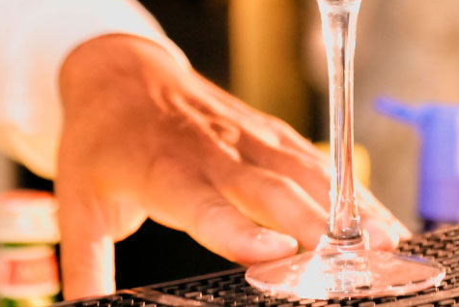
Operator: The martini glass base at 346,274: how long?
Robot: I'd say 6.9 centimetres.
Operator: At what distance from the camera does the martini glass base at 346,274 appear?
Robot: 64.4 centimetres from the camera.
Operator: How far does the camera sit from the martini glass stem at 340,114?
Robot: Estimated at 67.4 centimetres.
